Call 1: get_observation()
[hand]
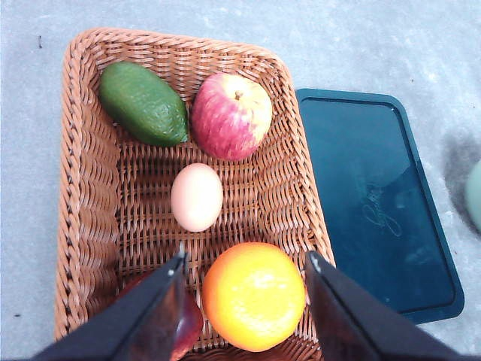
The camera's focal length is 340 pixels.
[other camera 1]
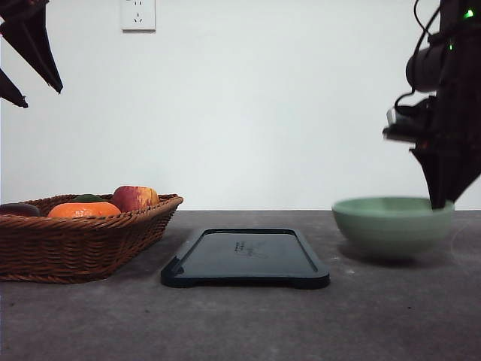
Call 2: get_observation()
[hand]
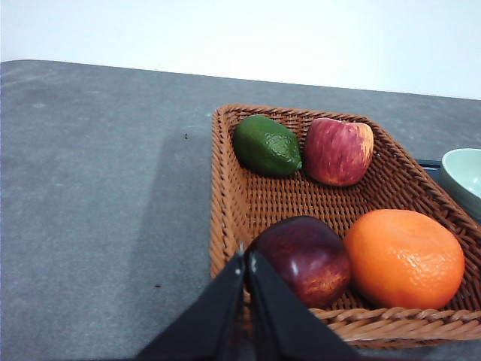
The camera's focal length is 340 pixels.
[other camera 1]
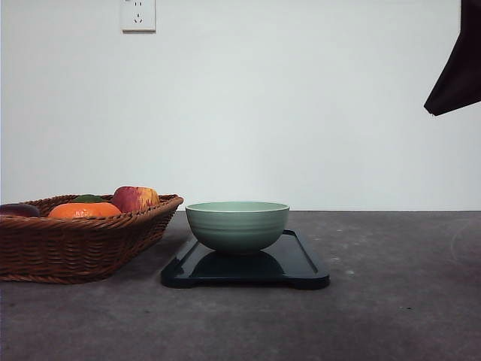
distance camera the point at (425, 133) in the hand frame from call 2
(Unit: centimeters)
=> 57
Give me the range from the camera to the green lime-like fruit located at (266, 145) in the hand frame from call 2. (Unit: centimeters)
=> 35
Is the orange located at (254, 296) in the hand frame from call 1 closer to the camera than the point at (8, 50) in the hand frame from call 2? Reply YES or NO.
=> YES
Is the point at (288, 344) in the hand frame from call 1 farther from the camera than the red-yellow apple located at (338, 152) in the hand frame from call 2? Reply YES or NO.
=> NO
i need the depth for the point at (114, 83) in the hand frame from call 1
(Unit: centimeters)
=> 27
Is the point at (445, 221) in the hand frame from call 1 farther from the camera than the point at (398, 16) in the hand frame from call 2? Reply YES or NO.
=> NO
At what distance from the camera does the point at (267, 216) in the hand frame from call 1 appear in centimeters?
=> 32
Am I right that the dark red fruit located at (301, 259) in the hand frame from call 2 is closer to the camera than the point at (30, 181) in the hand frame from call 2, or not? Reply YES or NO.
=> YES
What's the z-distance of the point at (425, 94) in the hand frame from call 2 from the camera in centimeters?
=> 77
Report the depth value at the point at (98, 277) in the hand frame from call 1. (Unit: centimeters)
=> 24
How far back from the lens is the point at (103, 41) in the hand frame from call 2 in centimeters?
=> 64
